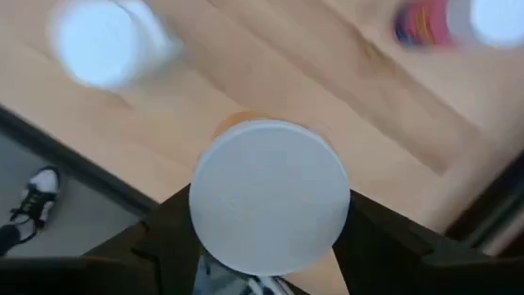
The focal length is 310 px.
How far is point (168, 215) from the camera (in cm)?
7.8
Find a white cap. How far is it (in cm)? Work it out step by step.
Location: (269, 200)
Opposite edges: (193, 178), (345, 219)
Apparent size = sqrt((345 - 193)**2 + (219 - 178)**2) = 157 px
Actual size ~ 4.5 cm
Distance = focal length * actual size / apparent size = 310 * 4.5 / 157 = 8.9 cm
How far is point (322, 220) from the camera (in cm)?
8.4
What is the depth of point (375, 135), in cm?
23.4
